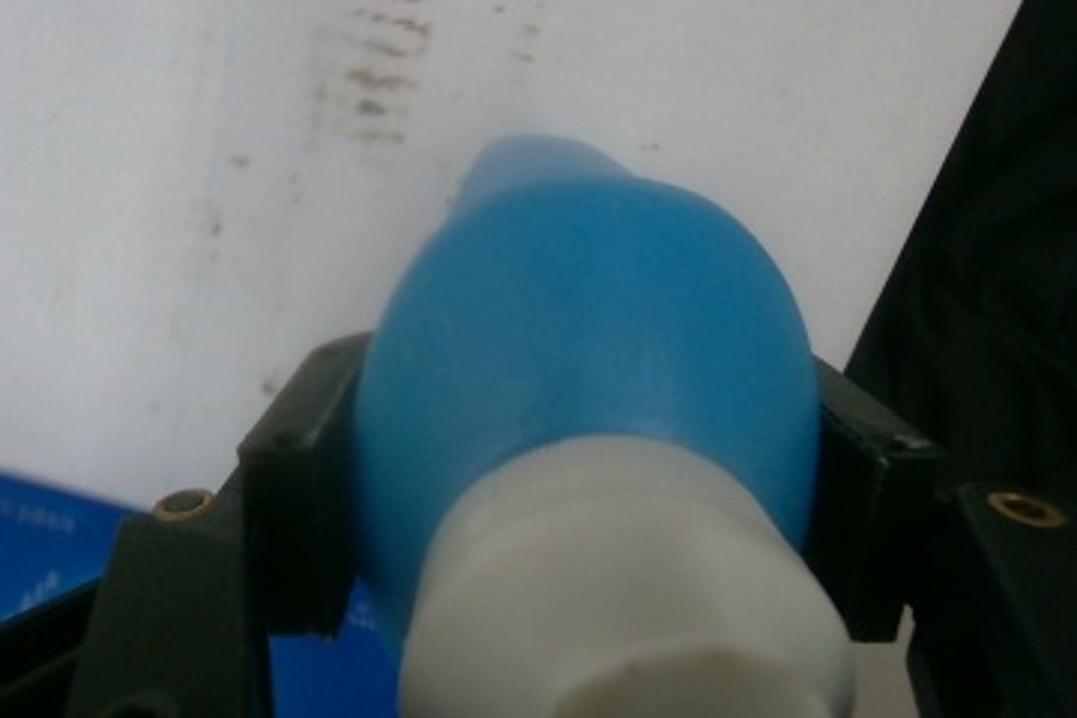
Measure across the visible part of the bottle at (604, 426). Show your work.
Physical span: about 5.9 cm
Endpoints: (353, 430), (814, 424)
Span in the image = sqrt((814 - 353)^2 + (430 - 424)^2) = 461 px
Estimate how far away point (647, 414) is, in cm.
7.1
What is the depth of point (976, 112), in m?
0.389
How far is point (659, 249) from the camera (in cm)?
7.9
